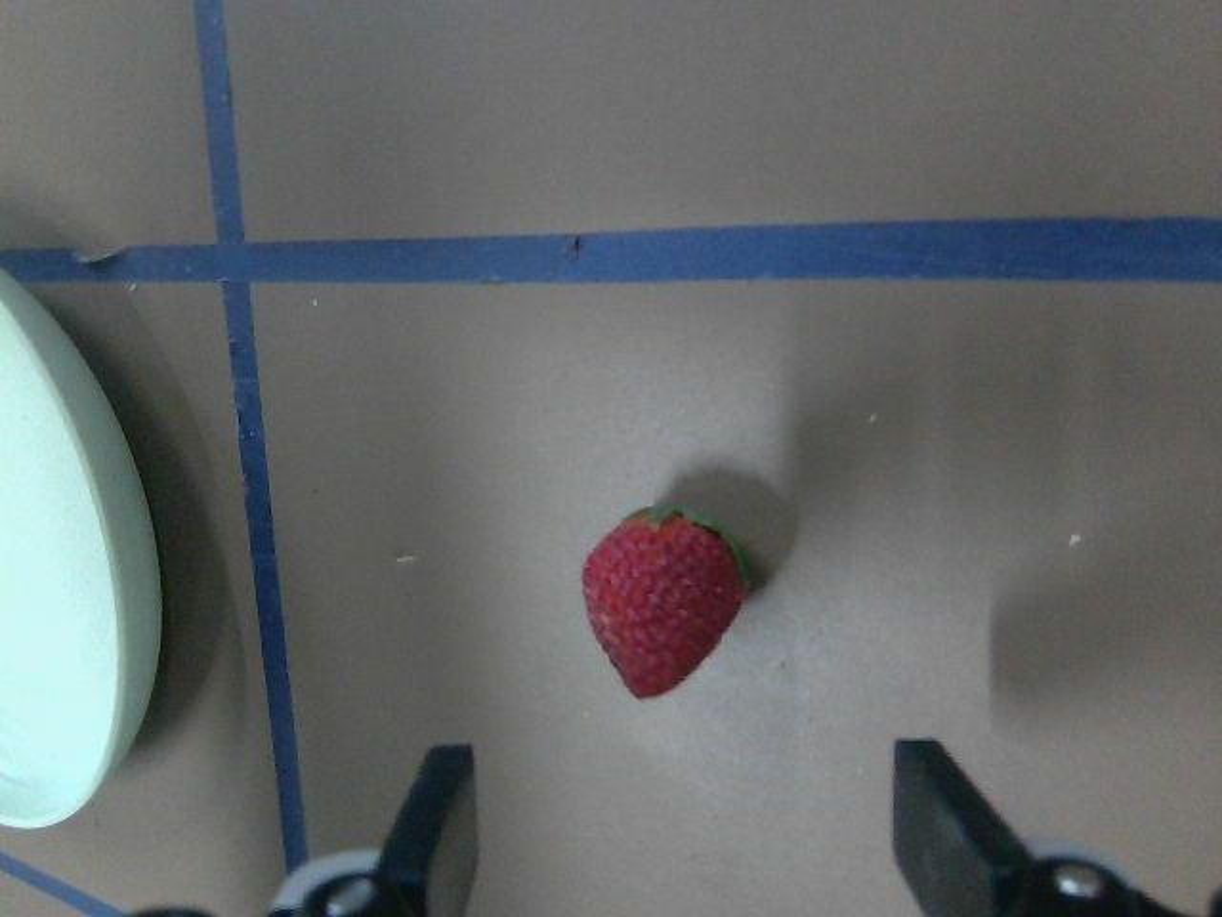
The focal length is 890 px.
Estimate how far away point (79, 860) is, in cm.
32.5
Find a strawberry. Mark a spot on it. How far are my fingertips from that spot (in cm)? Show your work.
Where the fingertips would meet: pixel (681, 780), depth ≈ 16.0 cm
Strawberry: pixel (663, 581), depth ≈ 16.7 cm
Ahead = object depth − fingertip depth = 16.7 − 16.0 = 0.7 cm
Right of the fingertips ≈ -0.3 cm
Down from the fingertips ≈ -3.5 cm
Straight-line distance = √(ahead² + right² + down²) = √(0.7² + (-0.3)² + (-3.5)²) = 3.6 cm
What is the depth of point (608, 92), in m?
0.173
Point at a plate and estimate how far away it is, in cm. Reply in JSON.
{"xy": [79, 549], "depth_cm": 26.7}
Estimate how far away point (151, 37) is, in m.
0.223
